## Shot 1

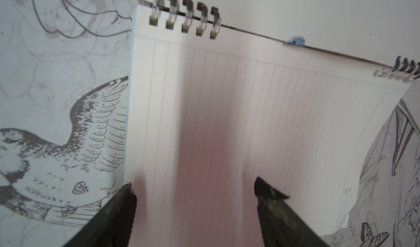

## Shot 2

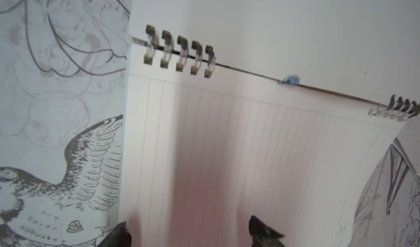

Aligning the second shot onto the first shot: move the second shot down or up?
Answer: up
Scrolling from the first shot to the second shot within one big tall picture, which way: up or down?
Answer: up
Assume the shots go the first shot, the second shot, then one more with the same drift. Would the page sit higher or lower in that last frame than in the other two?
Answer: lower
